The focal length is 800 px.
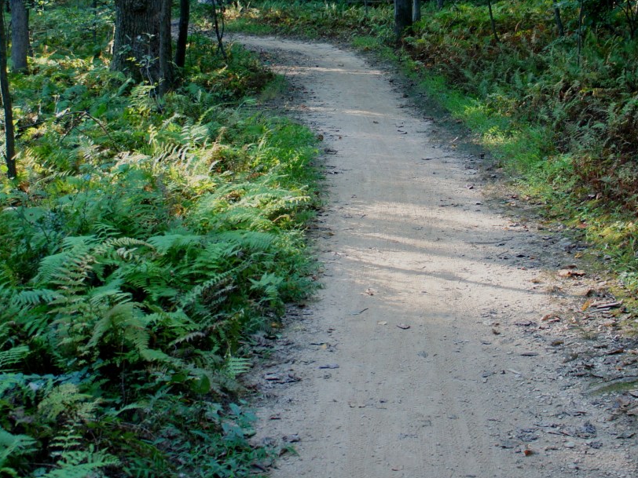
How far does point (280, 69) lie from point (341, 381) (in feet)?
56.3

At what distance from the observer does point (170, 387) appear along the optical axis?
591cm

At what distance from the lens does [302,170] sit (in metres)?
12.2

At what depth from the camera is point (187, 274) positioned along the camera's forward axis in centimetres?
751

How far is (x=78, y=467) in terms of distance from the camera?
4211 mm

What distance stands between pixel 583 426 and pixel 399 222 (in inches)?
198

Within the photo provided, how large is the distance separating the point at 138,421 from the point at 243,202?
14.9 feet

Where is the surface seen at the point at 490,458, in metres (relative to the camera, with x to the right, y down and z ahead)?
(1.15, 1.47, 5.27)

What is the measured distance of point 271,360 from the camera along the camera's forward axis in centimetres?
676

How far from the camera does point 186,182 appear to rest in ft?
34.1

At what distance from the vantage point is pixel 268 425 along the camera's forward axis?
5.73 m

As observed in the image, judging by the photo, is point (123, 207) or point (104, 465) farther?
point (123, 207)

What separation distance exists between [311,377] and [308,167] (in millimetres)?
6609

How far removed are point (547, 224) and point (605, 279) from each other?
1.98 m

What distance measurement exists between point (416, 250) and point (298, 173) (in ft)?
10.6

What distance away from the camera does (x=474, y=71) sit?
59.2ft

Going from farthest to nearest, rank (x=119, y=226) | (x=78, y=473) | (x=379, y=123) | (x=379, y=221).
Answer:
(x=379, y=123) > (x=379, y=221) > (x=119, y=226) > (x=78, y=473)

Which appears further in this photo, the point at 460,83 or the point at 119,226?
the point at 460,83

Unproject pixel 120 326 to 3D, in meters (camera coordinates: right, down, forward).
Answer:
(-1.45, 0.64, 5.96)

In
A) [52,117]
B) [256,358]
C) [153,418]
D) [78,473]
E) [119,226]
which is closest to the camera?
[78,473]

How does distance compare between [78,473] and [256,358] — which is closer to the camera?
[78,473]

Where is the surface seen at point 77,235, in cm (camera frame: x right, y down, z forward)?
(-235, -4, 797)

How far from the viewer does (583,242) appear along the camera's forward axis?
9184 mm
